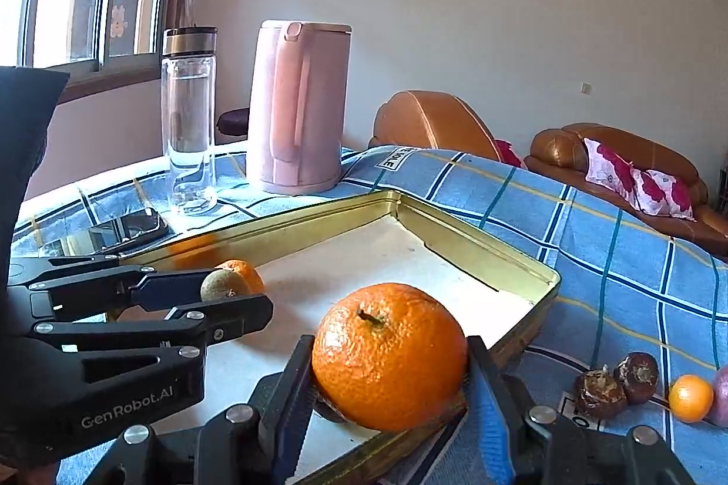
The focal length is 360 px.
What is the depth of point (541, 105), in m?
2.424
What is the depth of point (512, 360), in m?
0.240
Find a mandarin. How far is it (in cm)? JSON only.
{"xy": [388, 354], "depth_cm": 9.2}
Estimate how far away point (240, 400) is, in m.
0.178
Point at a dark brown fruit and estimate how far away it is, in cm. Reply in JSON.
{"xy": [636, 373], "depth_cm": 20.5}
